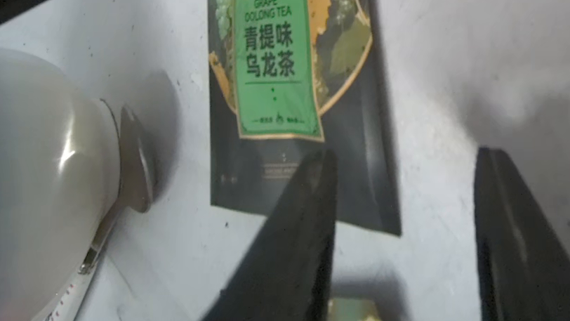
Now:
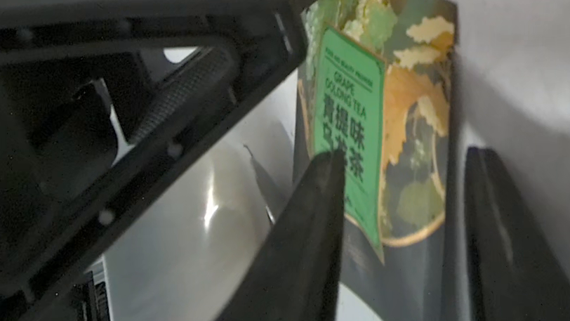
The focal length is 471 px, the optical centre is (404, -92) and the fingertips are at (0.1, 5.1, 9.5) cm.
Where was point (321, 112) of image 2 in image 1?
[242, 50]
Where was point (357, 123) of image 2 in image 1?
[283, 25]
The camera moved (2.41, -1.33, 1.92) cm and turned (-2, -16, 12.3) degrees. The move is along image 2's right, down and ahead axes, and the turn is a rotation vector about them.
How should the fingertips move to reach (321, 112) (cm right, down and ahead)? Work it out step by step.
Match in image 1: (242, 50)
Lens distortion: small
Without the rotation = (242, 50) rotated by (2, 16, -12.3) degrees = (409, 42)
Shift in x = 409 - 321 = 88 px
Pixels from centre = 409 - 404 = 5 px
Depth = (focal length * move right - pixels from centre * move ahead) / shift = (471 * 2.41 - 5 * 1.92) / 88 = (1135.11 - 9.6) / 88 = 1125.51 / 88 = 12.8 cm
Right of the camera ≈ -2.3 cm
Down from the camera ≈ 5.2 cm
From the fingertips = (right, down, depth) - fingertips = (-2.3, 5.2, 12.8) - (0.1, 5.1, 9.5) = (-2.4, 0.1, 3.3) cm
Would closing now pinch that exact spot? no
